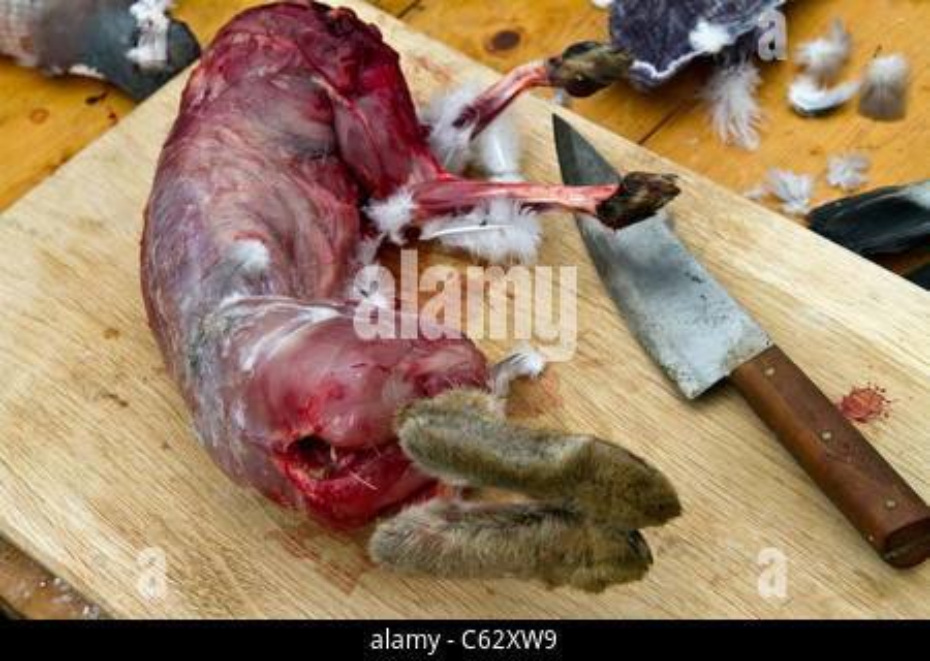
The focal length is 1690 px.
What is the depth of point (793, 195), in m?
0.807
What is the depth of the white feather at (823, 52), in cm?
84.9
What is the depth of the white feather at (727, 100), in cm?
83.6
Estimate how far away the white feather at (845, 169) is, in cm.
81.1
